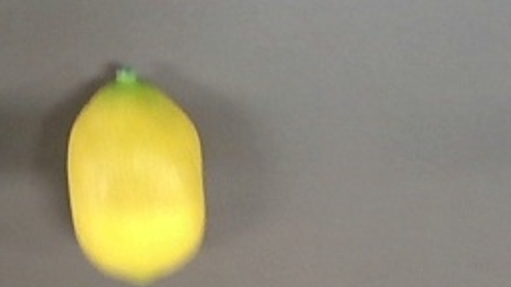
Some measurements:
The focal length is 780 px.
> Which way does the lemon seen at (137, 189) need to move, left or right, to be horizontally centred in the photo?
right
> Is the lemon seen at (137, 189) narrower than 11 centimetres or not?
yes
